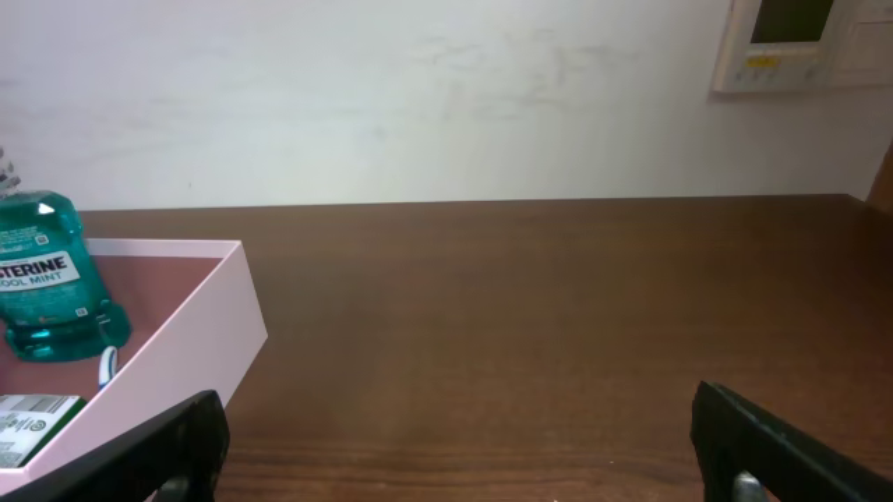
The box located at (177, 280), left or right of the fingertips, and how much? Left 0.214 m.
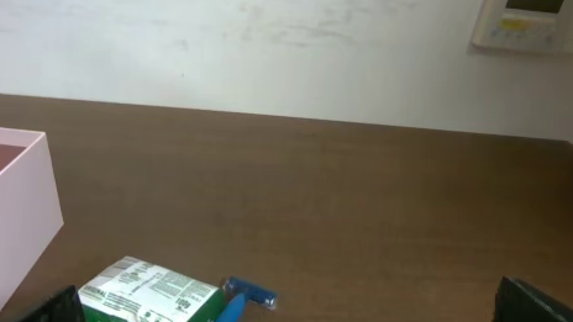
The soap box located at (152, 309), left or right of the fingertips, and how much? Left 0.076 m.
